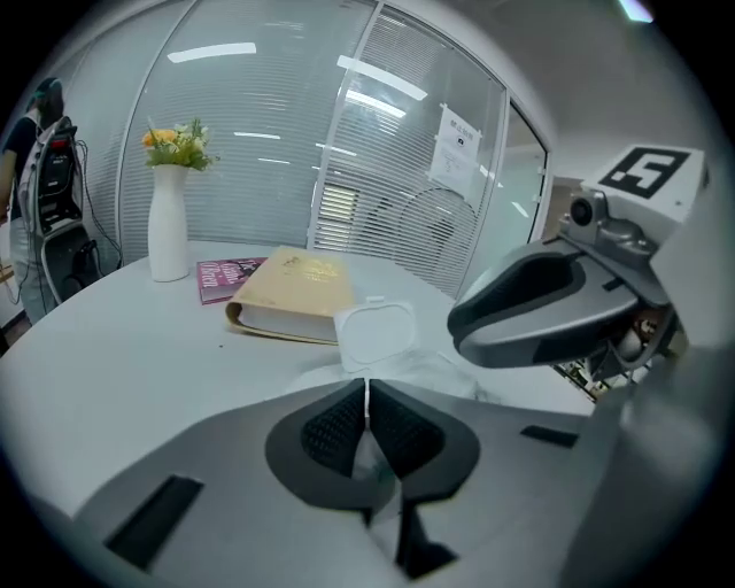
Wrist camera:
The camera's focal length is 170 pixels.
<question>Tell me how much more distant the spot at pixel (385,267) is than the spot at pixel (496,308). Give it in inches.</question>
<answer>Approximately 25.4 in</answer>
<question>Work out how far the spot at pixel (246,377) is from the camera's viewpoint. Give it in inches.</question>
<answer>Approximately 5.7 in</answer>
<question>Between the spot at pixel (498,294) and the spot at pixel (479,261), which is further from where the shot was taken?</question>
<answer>The spot at pixel (479,261)</answer>
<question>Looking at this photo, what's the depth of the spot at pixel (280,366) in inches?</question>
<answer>Approximately 6.7 in</answer>
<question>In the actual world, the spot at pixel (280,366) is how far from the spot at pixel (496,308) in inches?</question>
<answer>Approximately 8.4 in</answer>
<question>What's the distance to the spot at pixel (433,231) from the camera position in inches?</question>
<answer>Approximately 37.8 in</answer>
